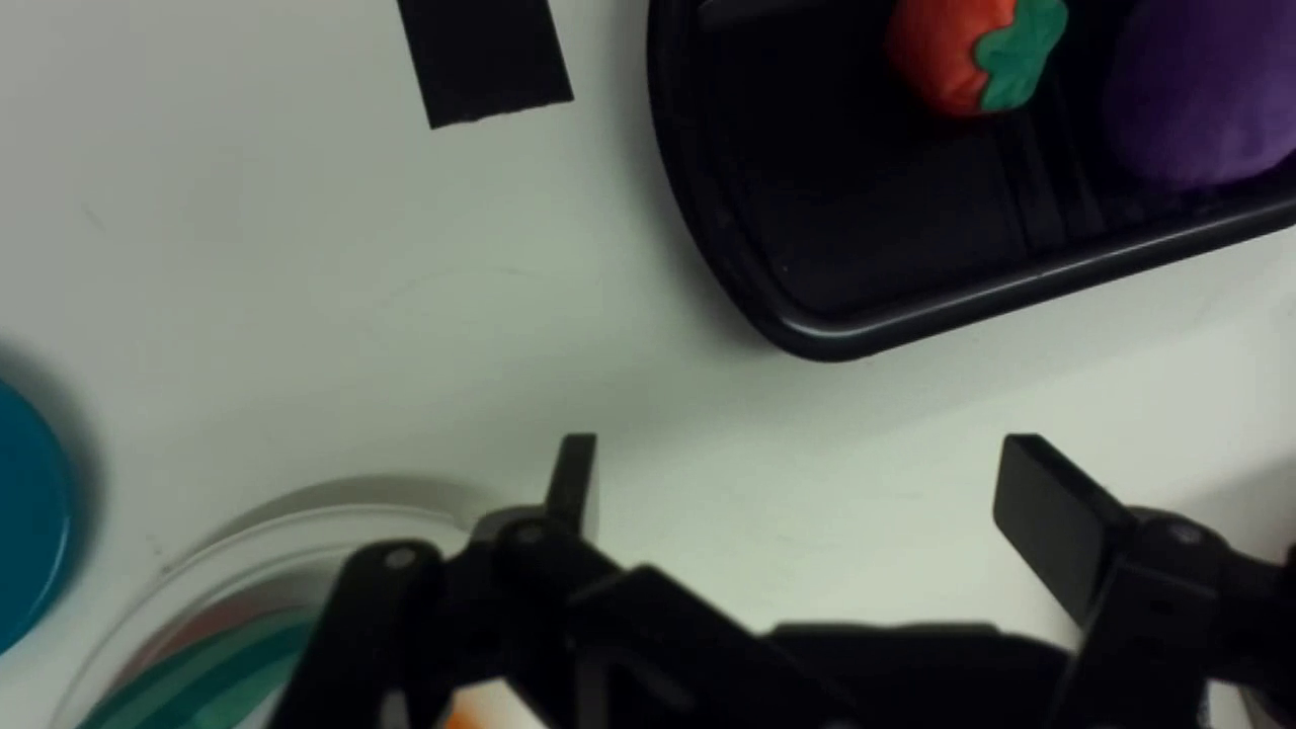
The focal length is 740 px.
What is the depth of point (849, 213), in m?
0.27
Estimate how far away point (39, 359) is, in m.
0.23
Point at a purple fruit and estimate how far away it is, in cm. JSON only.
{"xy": [1204, 101], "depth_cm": 23.9}
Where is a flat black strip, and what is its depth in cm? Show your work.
Position in the image: (491, 62)
Endpoints: (413, 65), (557, 35)
Apparent size = √((557 − 413)² + (65 − 35)²) = 147 px
Actual size ≈ 5.0 cm
Depth = focal length × actual size / apparent size = 740 × 5.0 / 147 = 25.2 cm
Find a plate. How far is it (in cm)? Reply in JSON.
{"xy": [252, 547], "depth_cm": 22.8}
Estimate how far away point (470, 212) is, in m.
0.25
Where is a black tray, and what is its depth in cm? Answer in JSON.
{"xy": [912, 327], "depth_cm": 24.3}
